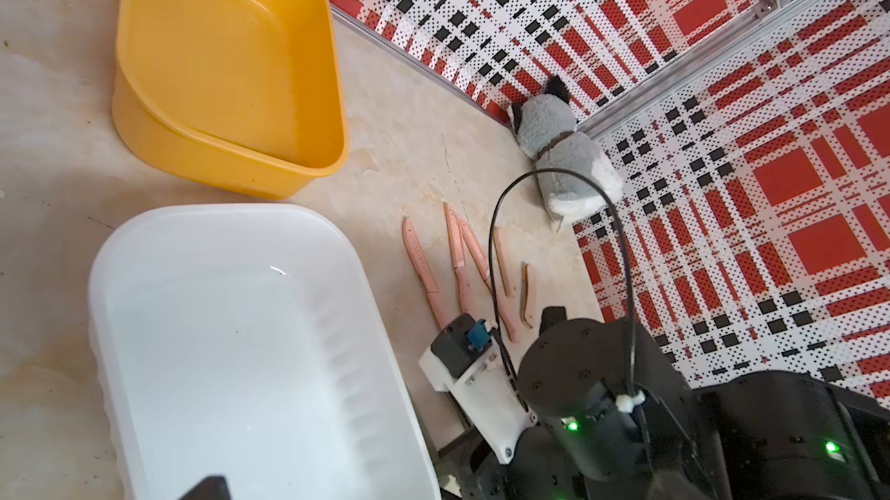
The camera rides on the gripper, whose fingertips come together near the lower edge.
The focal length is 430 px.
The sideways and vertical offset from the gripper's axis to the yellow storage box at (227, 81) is 18.4 centimeters left and 4.1 centimeters up.
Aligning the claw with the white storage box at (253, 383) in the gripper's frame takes 12.6 centimeters left and 12.2 centimeters down.
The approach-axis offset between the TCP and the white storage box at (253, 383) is 16.6 centimeters.
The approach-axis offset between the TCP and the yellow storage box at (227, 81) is 34.2 centimeters.
